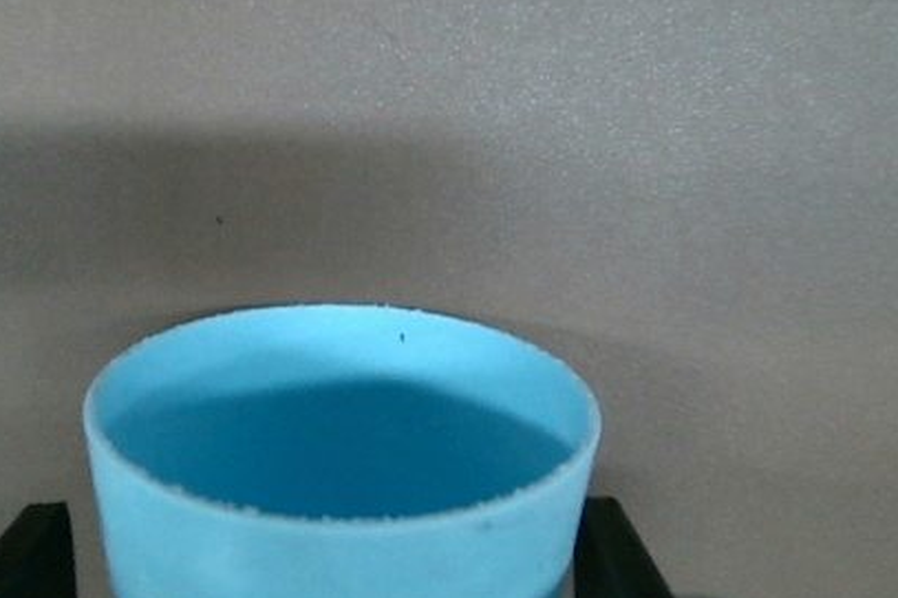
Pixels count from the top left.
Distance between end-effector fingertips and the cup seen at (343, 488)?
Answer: Straight-line range from the fingertips to the cup seen at (343, 488): 0.3 in.
